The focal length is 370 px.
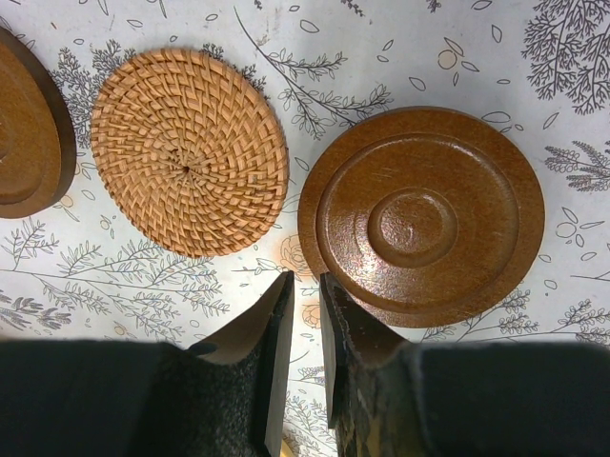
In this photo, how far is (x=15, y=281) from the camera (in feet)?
0.85

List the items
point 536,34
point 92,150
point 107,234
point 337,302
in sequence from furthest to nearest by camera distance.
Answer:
point 107,234 > point 92,150 > point 536,34 > point 337,302

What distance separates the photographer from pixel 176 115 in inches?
6.97

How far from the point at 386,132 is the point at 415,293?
0.08 meters

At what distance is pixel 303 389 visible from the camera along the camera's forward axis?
0.25 m

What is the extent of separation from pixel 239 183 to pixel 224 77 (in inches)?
1.94

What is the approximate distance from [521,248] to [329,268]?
0.09 meters

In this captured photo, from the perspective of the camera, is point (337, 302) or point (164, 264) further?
point (164, 264)

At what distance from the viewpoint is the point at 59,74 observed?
7.39 inches

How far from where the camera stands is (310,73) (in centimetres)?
16.3

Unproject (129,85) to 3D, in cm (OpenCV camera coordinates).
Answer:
(-8.6, -7.1, 17.7)

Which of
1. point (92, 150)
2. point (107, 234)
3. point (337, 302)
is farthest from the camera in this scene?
point (107, 234)

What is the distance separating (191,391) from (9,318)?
329 millimetres

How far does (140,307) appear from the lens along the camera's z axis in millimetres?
246

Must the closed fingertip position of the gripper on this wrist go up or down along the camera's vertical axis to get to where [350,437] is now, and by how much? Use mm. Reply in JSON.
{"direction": "down", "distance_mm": 19}

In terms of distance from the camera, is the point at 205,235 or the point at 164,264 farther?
the point at 164,264

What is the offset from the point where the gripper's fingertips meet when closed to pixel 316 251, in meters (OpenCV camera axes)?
(0.005, -0.009, 0.039)

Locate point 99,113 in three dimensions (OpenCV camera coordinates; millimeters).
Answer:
(-105, -60, 186)

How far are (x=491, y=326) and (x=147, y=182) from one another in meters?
0.20

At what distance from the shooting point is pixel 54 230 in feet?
0.76

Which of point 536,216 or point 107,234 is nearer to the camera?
point 536,216

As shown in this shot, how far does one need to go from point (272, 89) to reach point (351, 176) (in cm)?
5.4

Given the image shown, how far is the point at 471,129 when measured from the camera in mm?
148

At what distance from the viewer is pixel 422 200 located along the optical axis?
16.9 centimetres

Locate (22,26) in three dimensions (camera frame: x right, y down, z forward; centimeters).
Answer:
(-14.0, -10.1, 18.1)

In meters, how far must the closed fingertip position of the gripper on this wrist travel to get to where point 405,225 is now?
0.06

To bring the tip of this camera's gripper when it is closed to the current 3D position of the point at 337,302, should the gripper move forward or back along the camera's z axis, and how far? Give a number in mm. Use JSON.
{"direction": "back", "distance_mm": 43}
